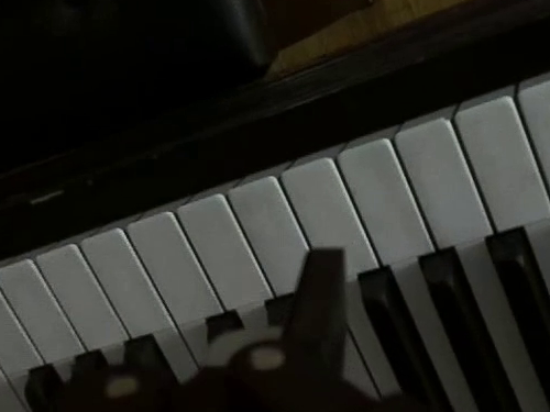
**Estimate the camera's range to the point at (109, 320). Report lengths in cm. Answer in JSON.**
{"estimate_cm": 36.0}

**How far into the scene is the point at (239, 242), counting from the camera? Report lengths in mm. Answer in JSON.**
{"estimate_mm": 324}

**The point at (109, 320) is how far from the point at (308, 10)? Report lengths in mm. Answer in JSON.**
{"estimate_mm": 458}

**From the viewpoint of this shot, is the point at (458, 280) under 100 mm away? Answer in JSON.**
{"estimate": false}

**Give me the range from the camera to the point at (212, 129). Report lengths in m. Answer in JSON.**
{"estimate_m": 0.329}

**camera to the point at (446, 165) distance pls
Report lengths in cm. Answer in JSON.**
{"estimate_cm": 28.4}

